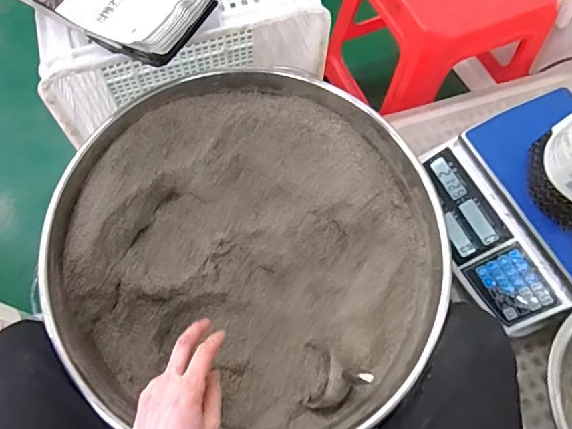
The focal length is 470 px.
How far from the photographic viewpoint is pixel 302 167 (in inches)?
29.59

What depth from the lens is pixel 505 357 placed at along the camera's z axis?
585 millimetres

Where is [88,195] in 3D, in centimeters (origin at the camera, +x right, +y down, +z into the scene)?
(-28.6, -3.0, 66.1)

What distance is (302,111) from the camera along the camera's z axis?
721 millimetres

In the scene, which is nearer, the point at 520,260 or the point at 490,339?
the point at 490,339

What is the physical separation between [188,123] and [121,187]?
14.5 centimetres

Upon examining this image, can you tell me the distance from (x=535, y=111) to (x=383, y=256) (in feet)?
1.043

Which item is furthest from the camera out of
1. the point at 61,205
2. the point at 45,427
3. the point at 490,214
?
the point at 490,214

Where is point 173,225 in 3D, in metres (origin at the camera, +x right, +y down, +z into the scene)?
(-0.181, 0.014, 0.745)

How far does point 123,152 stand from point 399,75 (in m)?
0.554

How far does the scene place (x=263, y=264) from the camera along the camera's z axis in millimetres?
775

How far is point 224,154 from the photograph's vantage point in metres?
0.718

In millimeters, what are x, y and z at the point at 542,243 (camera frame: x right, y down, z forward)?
(338, 31, 682)

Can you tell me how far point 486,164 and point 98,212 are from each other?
0.558 meters

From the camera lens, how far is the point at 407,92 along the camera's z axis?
0.933m

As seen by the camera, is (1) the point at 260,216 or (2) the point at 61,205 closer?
(2) the point at 61,205

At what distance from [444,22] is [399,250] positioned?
415 millimetres

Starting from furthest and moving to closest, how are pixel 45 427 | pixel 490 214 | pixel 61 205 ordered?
pixel 490 214 > pixel 61 205 > pixel 45 427

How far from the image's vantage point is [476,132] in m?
0.728

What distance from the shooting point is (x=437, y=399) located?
0.552m

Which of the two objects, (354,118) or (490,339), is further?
(354,118)

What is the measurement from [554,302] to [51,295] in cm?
64.4

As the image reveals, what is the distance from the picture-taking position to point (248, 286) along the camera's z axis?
2.539 ft
